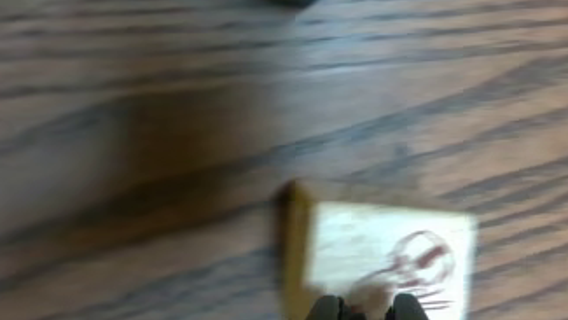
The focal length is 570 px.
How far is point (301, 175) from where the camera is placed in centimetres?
12.9

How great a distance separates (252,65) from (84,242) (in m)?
0.051

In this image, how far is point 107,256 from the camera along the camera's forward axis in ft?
0.417

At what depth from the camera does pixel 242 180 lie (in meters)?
0.128

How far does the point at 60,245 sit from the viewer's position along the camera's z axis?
12.6 centimetres

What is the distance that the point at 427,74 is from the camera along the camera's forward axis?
12.9 cm

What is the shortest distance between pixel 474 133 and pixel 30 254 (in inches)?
3.98

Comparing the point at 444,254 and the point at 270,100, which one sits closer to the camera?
the point at 444,254

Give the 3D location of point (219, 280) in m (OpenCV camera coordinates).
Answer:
(-0.014, 0.026, 0.130)

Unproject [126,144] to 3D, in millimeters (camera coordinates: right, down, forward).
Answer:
(-33, -4, 125)

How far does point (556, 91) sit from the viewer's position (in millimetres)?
133

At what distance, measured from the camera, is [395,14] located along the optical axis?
0.127 meters

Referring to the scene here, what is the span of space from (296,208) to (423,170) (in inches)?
1.29

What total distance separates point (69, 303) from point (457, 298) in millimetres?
81

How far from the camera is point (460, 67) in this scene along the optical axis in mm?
130

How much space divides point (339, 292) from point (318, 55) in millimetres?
53

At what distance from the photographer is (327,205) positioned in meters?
0.101

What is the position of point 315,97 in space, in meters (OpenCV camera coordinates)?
(0.007, -0.014, 0.127)

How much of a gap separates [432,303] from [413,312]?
2.0cm

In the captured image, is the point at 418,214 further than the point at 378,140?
No

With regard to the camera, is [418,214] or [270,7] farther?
[270,7]
